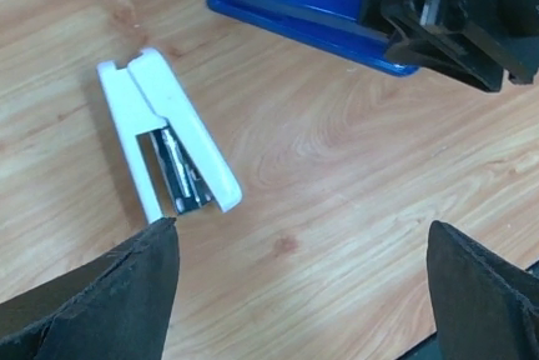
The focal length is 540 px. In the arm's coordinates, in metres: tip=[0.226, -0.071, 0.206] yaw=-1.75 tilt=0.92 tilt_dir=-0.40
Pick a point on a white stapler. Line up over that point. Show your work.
White stapler: pixel (151, 109)
Going straight down, the gripper lands at: (220, 194)
Offset right in the picture ≈ -0.039 m
Offset up in the picture ≈ 0.048 m
Picture right, in the arm's axes = (cos(yaw), sin(yaw)) = (cos(-1.75), sin(-1.75)) = (-0.178, -0.984)
Picture up, in the arm's axes = (-sin(yaw), cos(yaw)) = (0.984, -0.178)
Move = offset right · picture right + offset up · picture up = -0.039 · (-0.178, -0.984) + 0.048 · (0.984, -0.178) = (0.054, 0.030) m
New position = tip + move = (0.226, -0.071) + (0.054, 0.030) = (0.280, -0.041) m
Distance to move = √(0.054² + 0.030²) = 0.062 m
Lined up already (within 0.02 m)? 0.062 ≥ 0.02, so no
